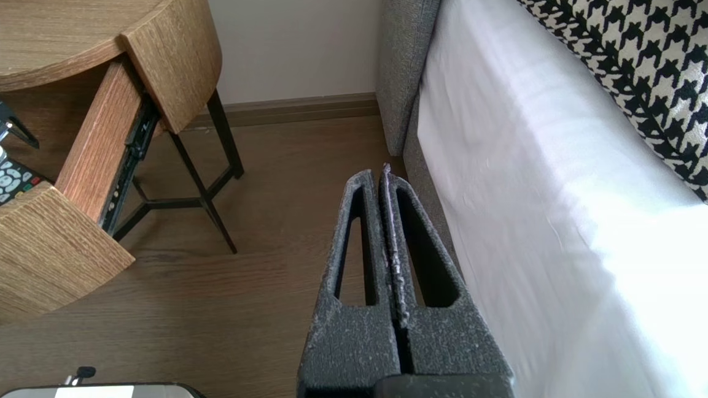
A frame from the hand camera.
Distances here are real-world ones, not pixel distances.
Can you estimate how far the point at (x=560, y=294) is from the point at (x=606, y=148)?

approx 0.121 m

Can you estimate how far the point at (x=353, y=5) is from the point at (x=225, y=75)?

approx 0.342 m

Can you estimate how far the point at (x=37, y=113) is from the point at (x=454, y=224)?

approx 0.546 m

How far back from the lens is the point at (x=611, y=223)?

I'd say 0.288 m.

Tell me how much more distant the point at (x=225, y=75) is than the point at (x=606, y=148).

Looks like 0.634 m.

